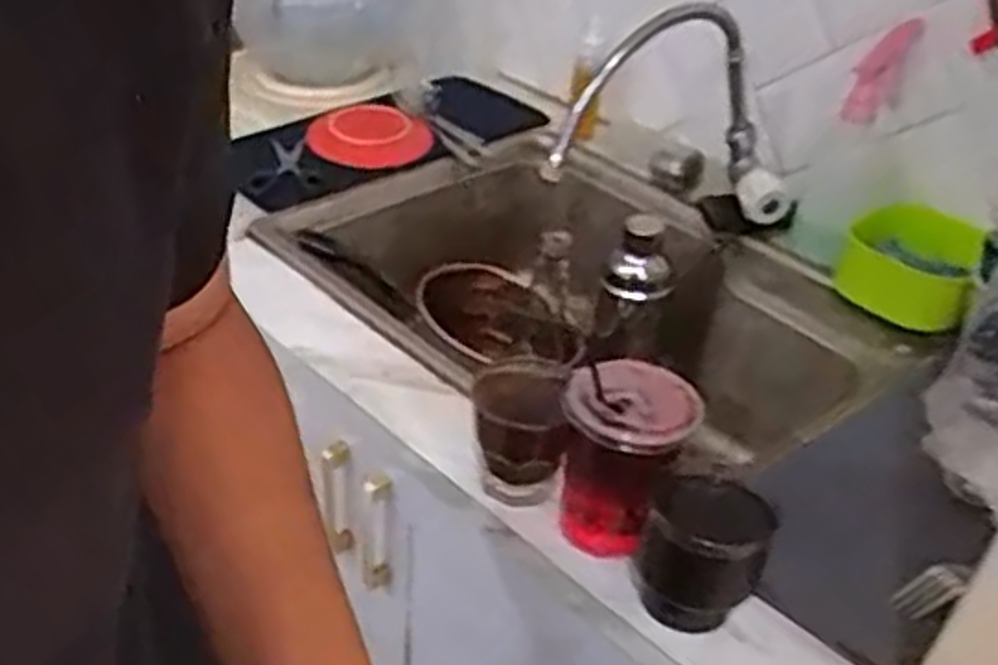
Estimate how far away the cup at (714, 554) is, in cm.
66.8
